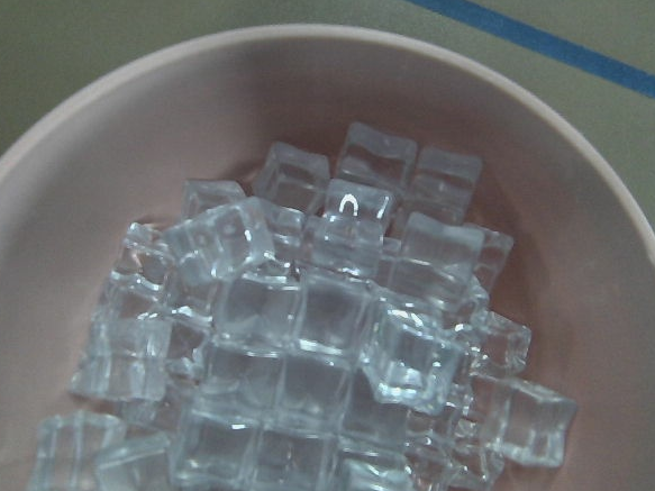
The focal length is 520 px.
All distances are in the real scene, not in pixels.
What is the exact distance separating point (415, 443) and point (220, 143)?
12.1 cm

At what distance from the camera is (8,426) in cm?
15.4

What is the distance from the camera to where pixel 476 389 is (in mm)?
182

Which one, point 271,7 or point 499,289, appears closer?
point 499,289

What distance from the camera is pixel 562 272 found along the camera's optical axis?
0.550 feet

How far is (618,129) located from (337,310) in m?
0.166

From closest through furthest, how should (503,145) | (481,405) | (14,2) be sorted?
(503,145), (481,405), (14,2)

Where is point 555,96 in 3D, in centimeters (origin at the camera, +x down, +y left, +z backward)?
(-6.8, -10.3, -23.6)

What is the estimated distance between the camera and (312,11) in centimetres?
22.8

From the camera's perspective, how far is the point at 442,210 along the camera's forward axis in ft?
0.569

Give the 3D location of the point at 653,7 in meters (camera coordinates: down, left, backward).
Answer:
(-0.110, -0.151, -0.240)

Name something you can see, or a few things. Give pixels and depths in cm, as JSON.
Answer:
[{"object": "pink bowl", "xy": [66, 149], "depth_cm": 13.4}]

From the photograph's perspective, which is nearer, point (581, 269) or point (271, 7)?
point (581, 269)

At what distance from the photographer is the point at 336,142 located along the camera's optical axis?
0.179 meters

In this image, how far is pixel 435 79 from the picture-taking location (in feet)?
0.460

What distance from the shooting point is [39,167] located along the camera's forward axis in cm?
13.1

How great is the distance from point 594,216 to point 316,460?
112 millimetres

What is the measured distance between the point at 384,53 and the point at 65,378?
0.476 feet
